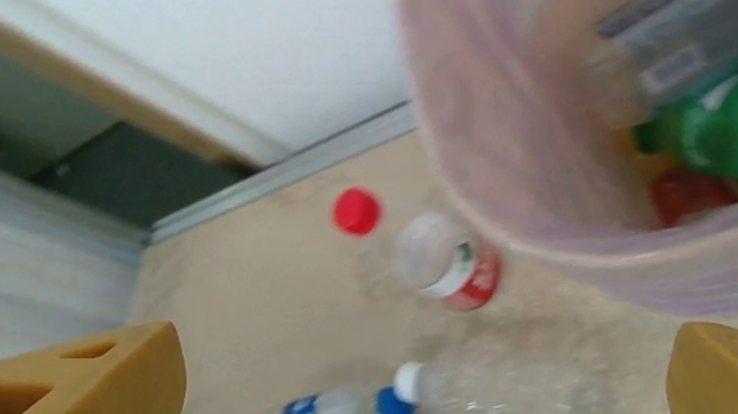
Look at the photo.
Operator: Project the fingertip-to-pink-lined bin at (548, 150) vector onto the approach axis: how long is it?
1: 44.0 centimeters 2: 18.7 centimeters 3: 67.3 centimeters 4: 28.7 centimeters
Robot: 2
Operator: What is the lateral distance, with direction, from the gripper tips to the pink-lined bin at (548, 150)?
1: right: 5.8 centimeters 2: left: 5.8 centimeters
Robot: 1
